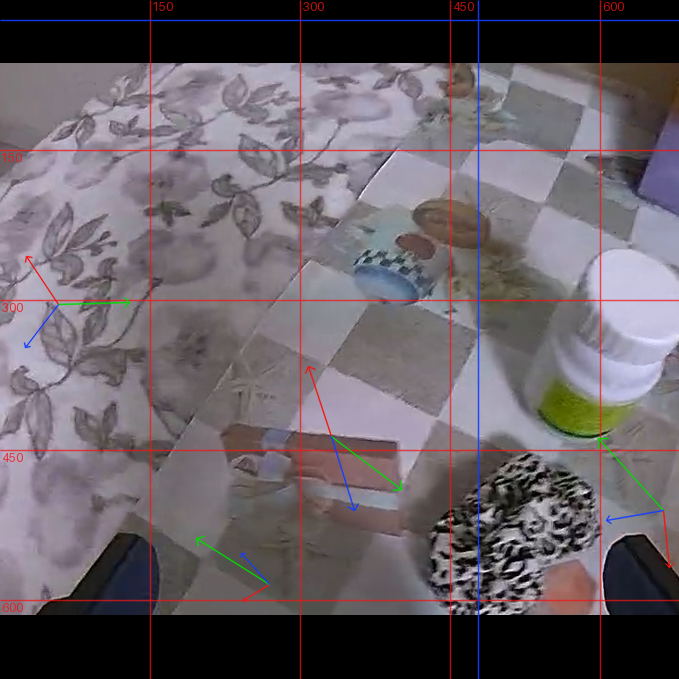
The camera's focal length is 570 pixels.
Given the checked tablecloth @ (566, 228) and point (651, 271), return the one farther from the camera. The checked tablecloth @ (566, 228)
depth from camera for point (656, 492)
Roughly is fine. 26 cm
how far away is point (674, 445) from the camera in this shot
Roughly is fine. 28 cm
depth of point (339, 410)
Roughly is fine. 30 cm
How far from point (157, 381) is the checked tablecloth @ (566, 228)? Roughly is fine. 28 cm
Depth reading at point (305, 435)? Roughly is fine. 29 cm
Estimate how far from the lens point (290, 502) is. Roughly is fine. 27 cm
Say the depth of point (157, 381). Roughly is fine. 31 cm
